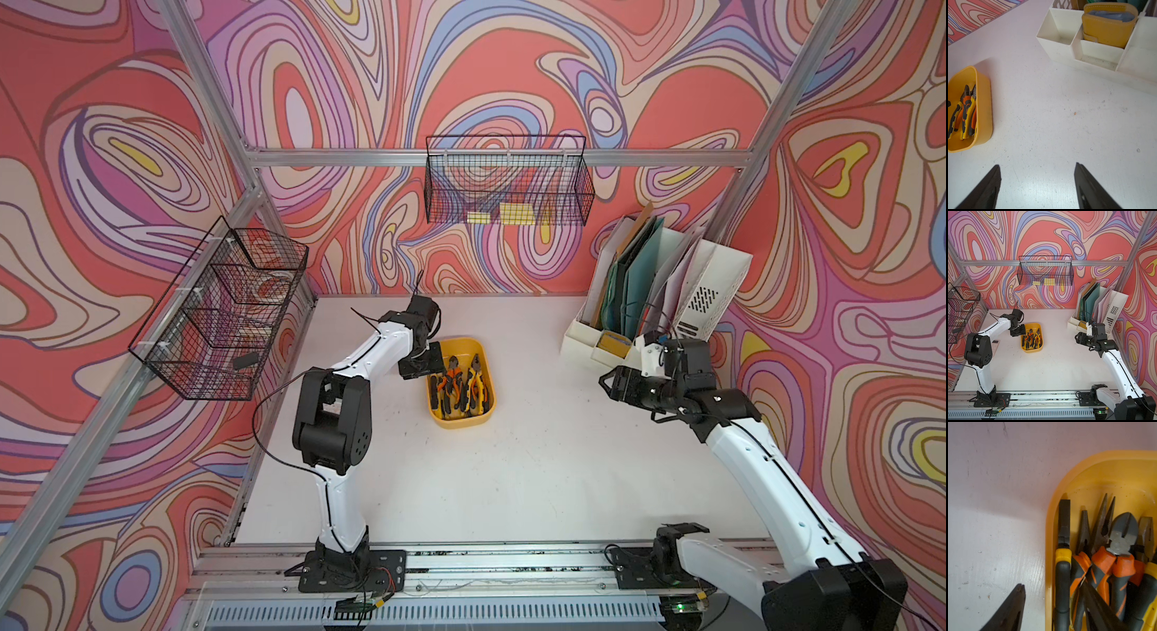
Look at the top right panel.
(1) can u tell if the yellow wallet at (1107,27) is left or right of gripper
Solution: Right, no doubt.
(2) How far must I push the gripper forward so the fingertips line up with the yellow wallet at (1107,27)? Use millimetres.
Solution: 144 millimetres from the fingertips.
